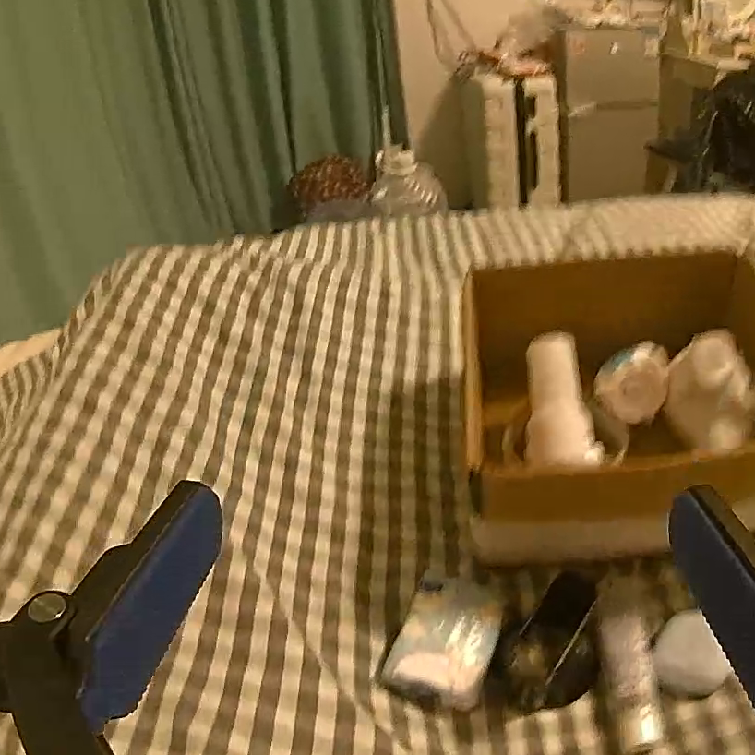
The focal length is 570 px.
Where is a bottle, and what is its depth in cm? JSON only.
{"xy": [407, 186], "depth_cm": 167.2}
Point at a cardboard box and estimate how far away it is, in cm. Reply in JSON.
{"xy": [663, 299], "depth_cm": 40.8}
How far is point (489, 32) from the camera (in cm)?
200.6
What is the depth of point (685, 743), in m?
0.212
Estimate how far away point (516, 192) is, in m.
1.959
